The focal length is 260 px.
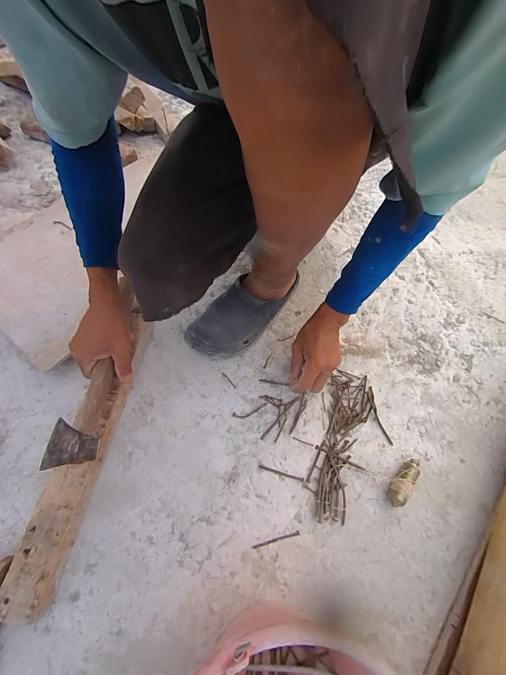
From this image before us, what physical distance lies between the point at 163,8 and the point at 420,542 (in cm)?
68.4

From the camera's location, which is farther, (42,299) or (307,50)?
(42,299)

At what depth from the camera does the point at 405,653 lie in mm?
341

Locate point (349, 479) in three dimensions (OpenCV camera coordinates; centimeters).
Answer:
(16.1, 23.7, 42.9)

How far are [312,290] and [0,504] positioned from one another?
660 millimetres

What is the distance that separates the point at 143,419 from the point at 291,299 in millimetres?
374

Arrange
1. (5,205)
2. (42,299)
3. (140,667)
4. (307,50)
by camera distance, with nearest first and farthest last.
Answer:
(307,50)
(140,667)
(42,299)
(5,205)

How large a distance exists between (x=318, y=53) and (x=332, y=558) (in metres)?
0.533

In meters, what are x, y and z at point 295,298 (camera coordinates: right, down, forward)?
(0.094, -0.086, 0.564)

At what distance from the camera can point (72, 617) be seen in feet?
1.130

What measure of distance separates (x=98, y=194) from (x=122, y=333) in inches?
8.10

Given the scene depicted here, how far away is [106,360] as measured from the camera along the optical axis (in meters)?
0.402

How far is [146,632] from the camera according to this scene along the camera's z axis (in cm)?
33.8

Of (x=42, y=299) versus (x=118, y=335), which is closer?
(x=118, y=335)

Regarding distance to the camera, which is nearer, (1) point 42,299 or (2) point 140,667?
(2) point 140,667

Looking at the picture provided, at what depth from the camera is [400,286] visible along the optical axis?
1.926 feet

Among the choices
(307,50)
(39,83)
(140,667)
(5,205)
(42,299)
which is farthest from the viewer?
(5,205)

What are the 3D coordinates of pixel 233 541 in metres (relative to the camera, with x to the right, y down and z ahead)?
(-0.030, 0.305, 0.383)

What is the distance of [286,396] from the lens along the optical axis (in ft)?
1.557

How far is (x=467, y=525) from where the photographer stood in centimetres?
40.6

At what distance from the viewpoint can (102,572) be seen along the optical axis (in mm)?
365

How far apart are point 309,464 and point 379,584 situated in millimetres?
180

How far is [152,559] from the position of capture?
37.3 cm
